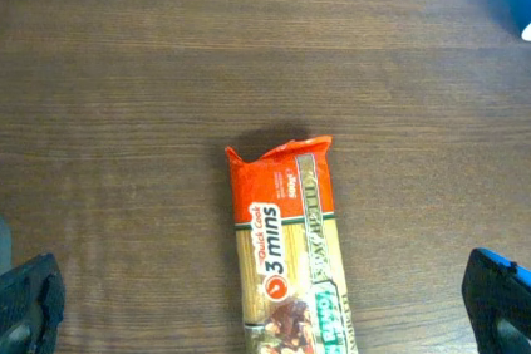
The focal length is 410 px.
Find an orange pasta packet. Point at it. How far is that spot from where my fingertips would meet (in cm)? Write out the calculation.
Where the fingertips would meet: at (262, 274), depth ~ 9.5 cm
Orange pasta packet: at (296, 311), depth ~ 31.1 cm
Ahead = object depth - fingertip depth = 31.1 - 9.5 = 21.6 cm
Right of the fingertips ~ 2.4 cm
Down from the fingertips ~ 10.5 cm
Distance = sqrt(ahead**2 + right**2 + down**2) = sqrt(21.6**2 + 2.4**2 + 10.5**2) = 24.1 cm
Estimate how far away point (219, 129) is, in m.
0.380
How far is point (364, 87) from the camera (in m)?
0.401
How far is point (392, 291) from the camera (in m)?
0.354
